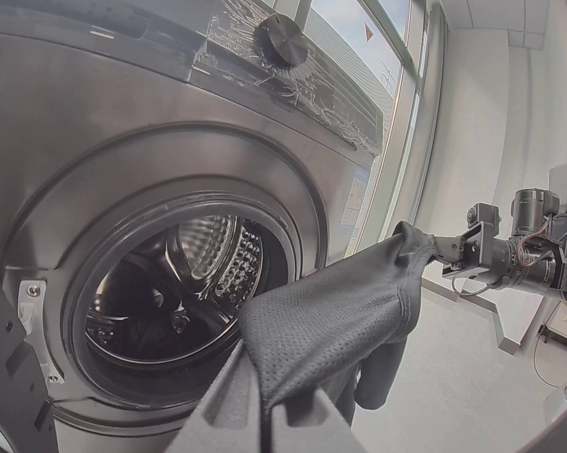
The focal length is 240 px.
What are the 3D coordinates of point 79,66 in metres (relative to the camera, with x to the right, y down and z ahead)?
(-0.138, -0.110, 0.104)

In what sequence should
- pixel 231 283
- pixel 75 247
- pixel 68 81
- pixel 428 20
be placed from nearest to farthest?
pixel 68 81, pixel 75 247, pixel 231 283, pixel 428 20

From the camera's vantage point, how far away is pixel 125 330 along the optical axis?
424 mm

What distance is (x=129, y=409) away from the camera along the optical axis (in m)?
0.235

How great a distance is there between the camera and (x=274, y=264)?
38.2 cm

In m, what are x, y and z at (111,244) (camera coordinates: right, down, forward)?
(-0.146, 0.017, 0.171)

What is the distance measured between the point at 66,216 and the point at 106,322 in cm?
44.4

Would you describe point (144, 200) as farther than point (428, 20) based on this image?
No

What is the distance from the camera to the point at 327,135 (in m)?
0.310

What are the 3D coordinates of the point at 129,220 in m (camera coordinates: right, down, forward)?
(-0.132, -0.004, 0.178)

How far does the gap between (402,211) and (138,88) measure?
2.214 m

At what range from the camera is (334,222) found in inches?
15.80

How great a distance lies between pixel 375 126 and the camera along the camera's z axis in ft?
1.287

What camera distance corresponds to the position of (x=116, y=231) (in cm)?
17.2

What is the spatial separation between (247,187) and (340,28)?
4.723ft

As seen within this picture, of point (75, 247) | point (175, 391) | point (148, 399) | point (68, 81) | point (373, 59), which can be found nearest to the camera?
point (68, 81)

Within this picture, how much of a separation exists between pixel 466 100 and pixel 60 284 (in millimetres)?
2897

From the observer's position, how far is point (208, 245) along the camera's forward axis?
60.2 centimetres

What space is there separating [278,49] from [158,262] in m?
0.493

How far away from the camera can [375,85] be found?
1.541 m

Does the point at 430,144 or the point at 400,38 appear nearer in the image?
the point at 400,38

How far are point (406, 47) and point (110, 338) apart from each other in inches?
99.12
